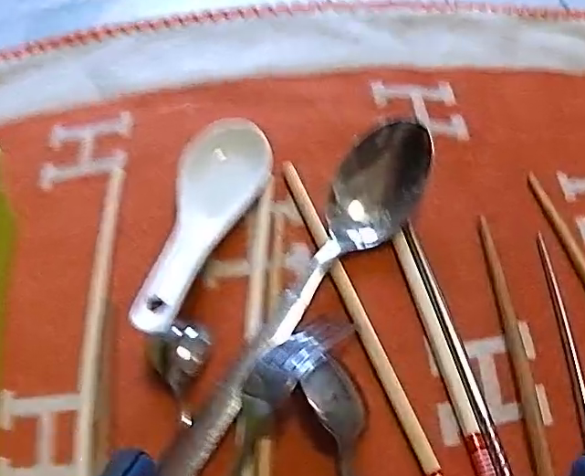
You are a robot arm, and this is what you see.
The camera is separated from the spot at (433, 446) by 18.7 cm.
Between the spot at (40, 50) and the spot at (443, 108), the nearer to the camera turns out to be the spot at (443, 108).
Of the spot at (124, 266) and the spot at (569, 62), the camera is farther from the spot at (569, 62).
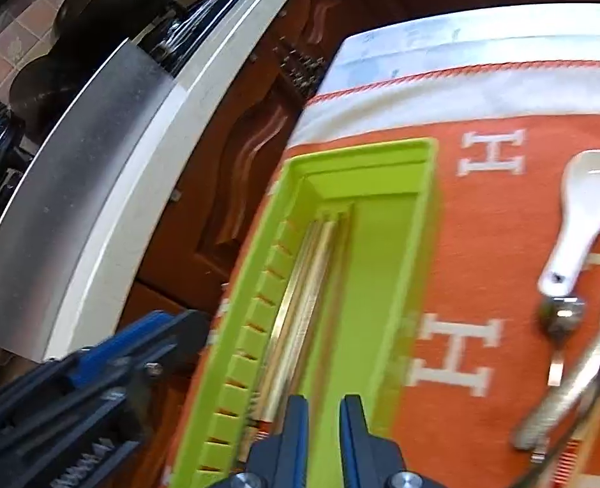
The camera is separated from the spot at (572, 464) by 12.7 cm.
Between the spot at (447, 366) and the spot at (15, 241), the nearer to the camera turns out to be the spot at (447, 366).
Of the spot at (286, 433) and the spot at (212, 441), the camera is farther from the spot at (212, 441).
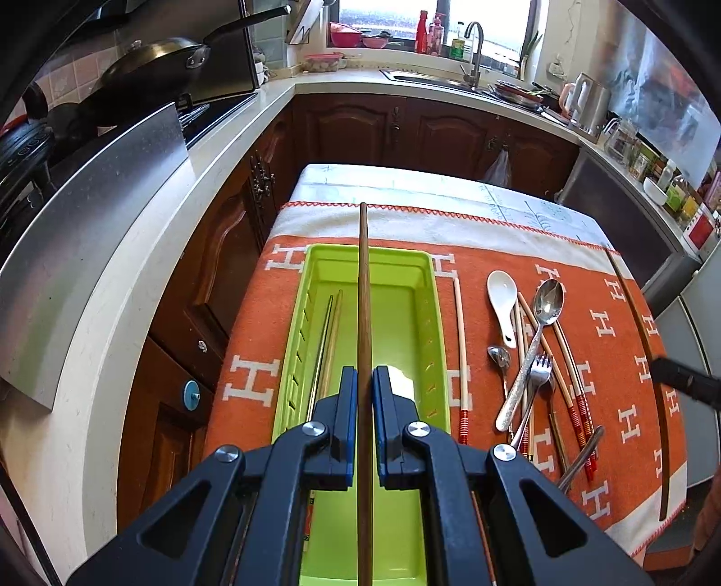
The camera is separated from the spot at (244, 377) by 22.2 cm.
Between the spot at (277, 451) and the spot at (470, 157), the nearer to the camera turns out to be the spot at (277, 451).
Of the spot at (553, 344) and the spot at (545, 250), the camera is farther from the spot at (545, 250).
